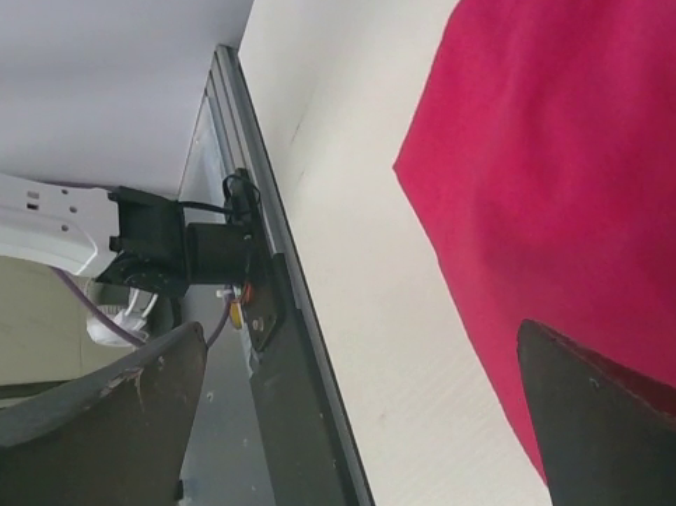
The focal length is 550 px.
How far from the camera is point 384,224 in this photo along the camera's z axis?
0.362 metres

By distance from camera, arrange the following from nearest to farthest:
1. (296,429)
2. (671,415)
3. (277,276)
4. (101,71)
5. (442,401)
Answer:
(671,415) → (442,401) → (296,429) → (277,276) → (101,71)

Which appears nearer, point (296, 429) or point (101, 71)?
point (296, 429)

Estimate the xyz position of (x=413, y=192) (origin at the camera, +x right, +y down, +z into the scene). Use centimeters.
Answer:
(4.2, -3.3, 30.0)

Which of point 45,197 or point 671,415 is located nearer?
point 671,415

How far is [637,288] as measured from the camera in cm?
17.2

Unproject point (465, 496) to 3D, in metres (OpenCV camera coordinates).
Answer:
(0.068, 0.130, 0.283)

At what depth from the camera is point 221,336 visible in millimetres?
672

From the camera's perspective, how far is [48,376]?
8.490 ft

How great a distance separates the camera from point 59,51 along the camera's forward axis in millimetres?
681

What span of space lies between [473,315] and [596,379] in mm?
131

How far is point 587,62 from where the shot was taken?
192 mm

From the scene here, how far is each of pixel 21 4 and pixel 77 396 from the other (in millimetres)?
684

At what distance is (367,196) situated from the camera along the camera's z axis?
382 millimetres

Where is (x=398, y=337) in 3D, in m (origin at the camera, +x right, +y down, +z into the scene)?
(0.038, 0.054, 0.343)

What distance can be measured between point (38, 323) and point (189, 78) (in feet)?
7.556

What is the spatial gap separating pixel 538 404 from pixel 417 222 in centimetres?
20.4

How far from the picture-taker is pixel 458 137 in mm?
250

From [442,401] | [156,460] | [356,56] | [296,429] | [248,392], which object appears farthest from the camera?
[248,392]

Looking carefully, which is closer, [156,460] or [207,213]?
[156,460]

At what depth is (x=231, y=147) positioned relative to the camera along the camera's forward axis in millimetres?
656

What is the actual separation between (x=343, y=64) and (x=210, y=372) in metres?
0.449

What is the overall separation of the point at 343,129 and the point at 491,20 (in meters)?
0.202
